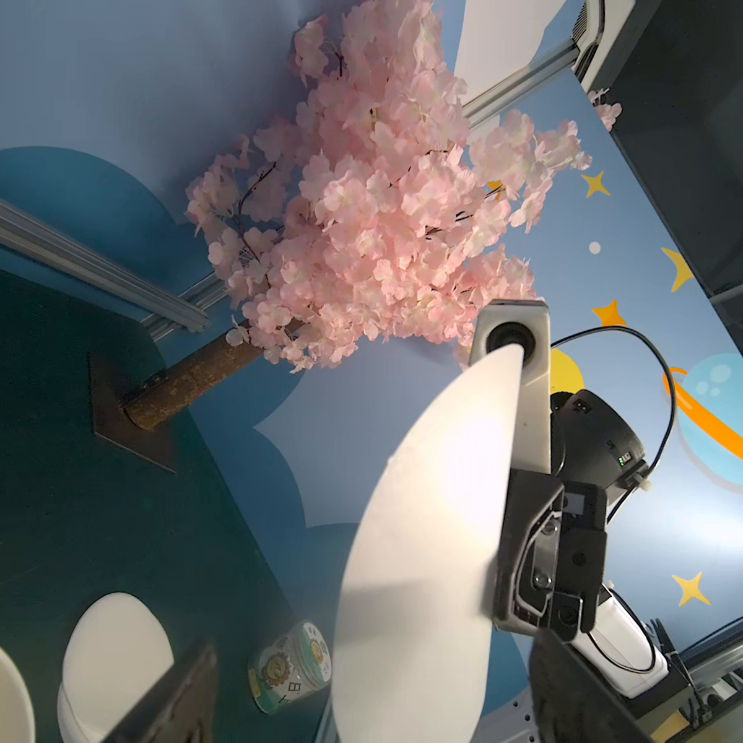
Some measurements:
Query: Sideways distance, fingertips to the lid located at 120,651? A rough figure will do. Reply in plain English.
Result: 24 cm left or so.
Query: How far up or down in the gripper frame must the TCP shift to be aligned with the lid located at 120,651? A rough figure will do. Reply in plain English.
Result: Target offset 29 cm down.
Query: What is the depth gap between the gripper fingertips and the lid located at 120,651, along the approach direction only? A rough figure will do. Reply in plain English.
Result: Approximately 18 cm.
